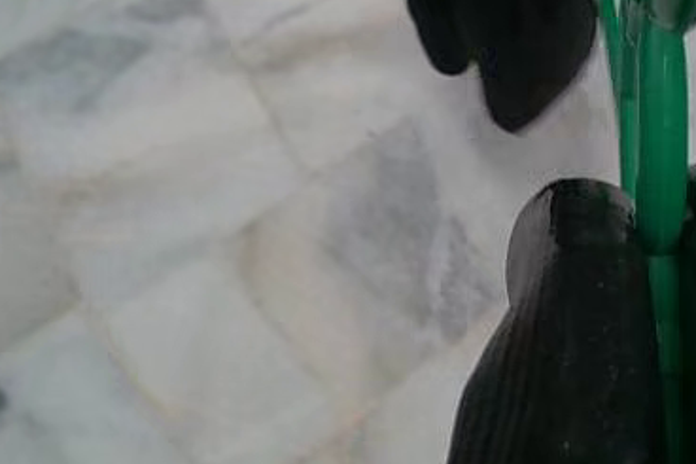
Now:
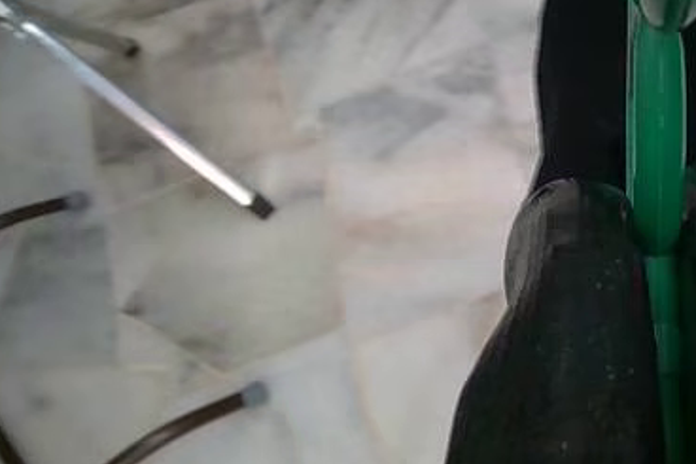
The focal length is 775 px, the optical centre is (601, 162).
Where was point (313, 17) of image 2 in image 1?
out of view
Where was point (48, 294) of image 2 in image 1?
out of view
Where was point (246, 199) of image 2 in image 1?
out of view
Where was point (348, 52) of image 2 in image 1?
out of view
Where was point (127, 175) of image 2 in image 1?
out of view
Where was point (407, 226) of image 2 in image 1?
[132, 176]
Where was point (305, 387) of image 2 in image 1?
[53, 374]
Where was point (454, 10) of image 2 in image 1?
out of view
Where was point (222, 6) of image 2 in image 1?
out of view
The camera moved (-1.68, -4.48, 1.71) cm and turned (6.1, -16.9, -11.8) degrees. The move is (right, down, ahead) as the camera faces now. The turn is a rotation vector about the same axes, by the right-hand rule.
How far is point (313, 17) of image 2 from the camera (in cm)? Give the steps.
Match in image 1: out of view, so can't triangulate
Depth: about 111.4 cm
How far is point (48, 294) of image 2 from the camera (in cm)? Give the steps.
Match in image 1: out of view, so can't triangulate
Depth: about 99.4 cm
